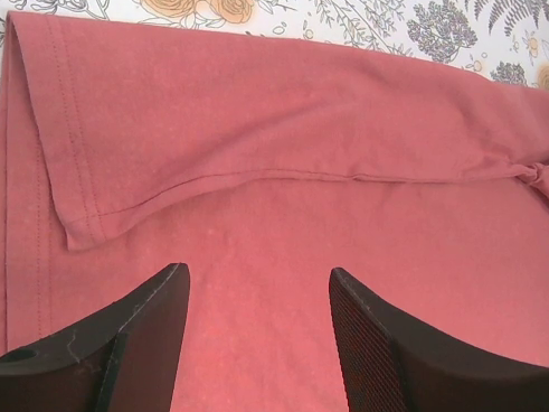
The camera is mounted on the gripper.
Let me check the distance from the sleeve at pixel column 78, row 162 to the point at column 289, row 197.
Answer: The vector from the sleeve at pixel column 78, row 162 to the point at column 289, row 197 has a length of 5.0in.
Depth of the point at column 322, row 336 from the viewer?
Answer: The camera sees the point at column 322, row 336 at a depth of 11.4in.
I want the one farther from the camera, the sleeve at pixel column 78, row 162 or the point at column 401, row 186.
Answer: Of the sleeve at pixel column 78, row 162 and the point at column 401, row 186, the one with the larger depth is the point at column 401, row 186.
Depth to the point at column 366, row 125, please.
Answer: Relative to the camera, the point at column 366, row 125 sits at a depth of 12.1in.
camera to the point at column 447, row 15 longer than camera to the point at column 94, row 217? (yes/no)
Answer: Yes.
